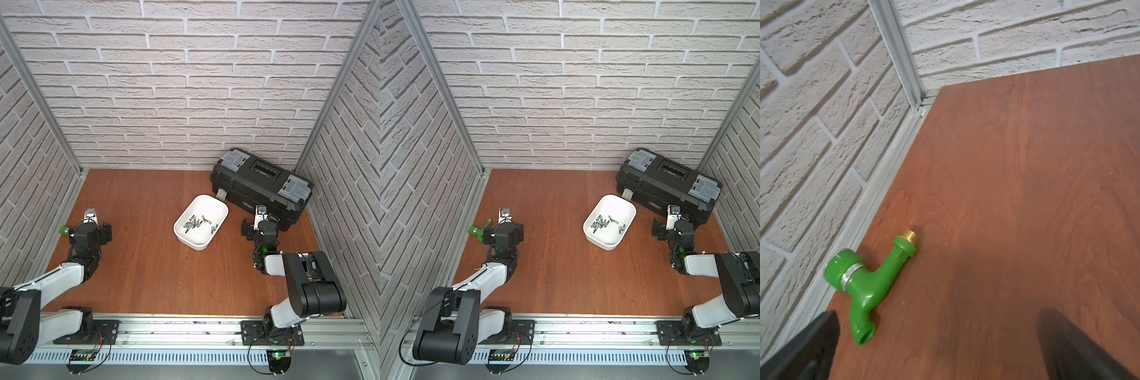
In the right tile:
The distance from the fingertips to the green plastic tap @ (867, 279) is 144 millimeters.
